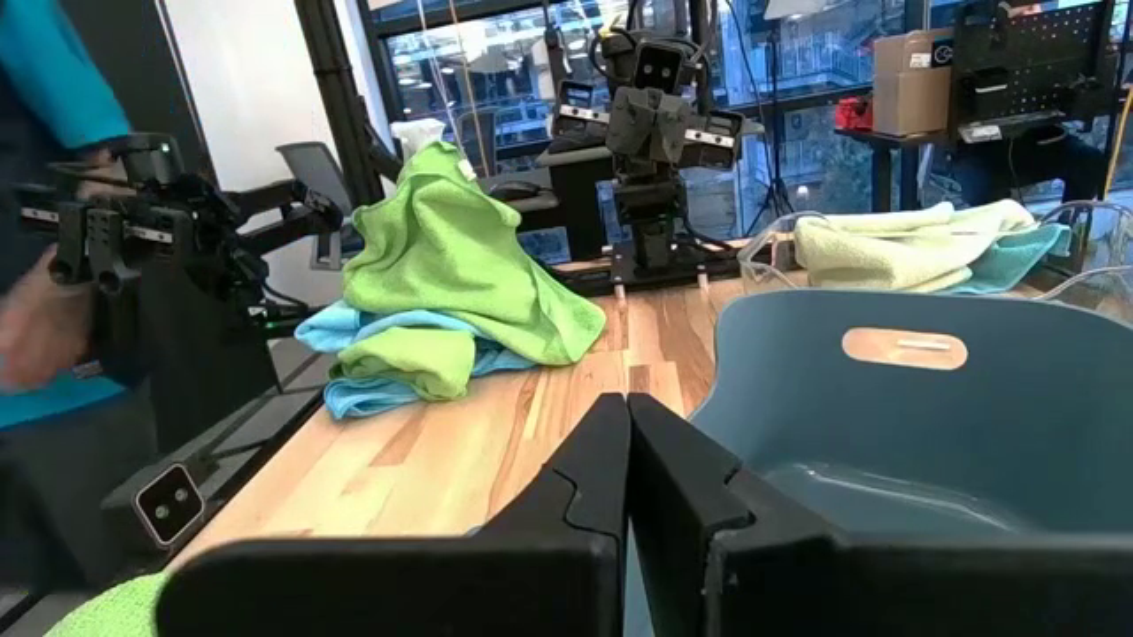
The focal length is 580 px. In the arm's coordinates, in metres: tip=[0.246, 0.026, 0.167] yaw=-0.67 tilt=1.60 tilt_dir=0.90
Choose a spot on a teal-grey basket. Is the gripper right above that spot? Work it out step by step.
Teal-grey basket: at (903, 407)
Where the gripper would land: below the picture
Error right in the picture ≈ 0.158 m
Error up in the picture ≈ 0.198 m
Picture right, in the arm's axes = (cos(yaw), sin(yaw)) = (cos(-0.67), sin(-0.67)) = (0.784, -0.621)
Picture up, in the arm's axes = (-sin(yaw), cos(yaw)) = (0.621, 0.784)
Move = error right × picture right + error up × picture up = 0.158 × (0.784, -0.621) + 0.198 × (0.621, 0.784) = (0.247, 0.057) m
New position = tip + move = (0.246, 0.026) + (0.247, 0.057) = (0.493, 0.083) m
Length of the move = √(0.247² + 0.057²) = 0.253 m
Lined up (within 0.02 m)? 0.253 ≥ 0.02, so no
